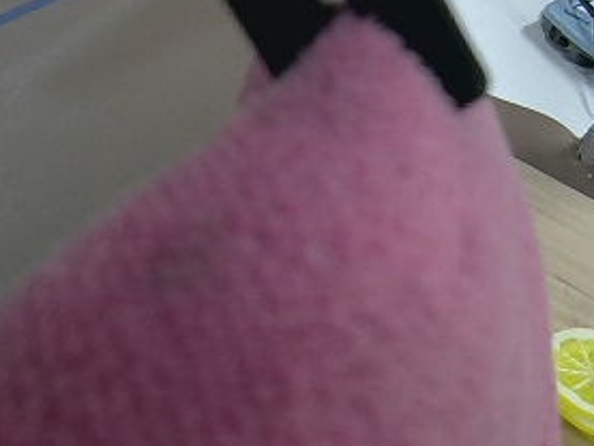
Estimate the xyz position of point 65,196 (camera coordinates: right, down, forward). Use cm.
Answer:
(-12.9, -1.5, 55.0)

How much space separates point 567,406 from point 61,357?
38.6 centimetres

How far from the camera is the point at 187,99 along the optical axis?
0.644 meters

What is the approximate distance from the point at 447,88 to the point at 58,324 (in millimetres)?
62

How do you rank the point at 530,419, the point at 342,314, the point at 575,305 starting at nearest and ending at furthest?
the point at 342,314
the point at 530,419
the point at 575,305

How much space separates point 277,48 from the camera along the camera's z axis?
14.4cm

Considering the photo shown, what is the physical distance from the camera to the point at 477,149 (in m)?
0.136

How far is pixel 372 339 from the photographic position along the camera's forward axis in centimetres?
10.9

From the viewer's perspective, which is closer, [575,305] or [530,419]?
[530,419]

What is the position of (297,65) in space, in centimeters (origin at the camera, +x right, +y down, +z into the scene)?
(0.0, -2.1, 13.7)

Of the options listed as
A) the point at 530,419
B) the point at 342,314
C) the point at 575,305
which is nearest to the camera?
the point at 342,314

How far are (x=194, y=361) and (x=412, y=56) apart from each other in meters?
0.055

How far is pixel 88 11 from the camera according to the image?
70.6 cm

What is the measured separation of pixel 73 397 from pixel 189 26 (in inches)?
25.13

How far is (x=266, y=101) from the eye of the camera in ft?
0.428

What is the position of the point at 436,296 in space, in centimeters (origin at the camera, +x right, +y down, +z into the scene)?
(1.6, 0.9, 11.7)

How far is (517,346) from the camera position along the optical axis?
12.8cm

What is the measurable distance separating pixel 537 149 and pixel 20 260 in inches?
13.61

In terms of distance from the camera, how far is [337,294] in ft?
0.363

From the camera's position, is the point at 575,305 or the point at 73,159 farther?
the point at 73,159

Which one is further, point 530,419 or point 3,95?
point 3,95

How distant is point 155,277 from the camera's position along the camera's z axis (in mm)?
109
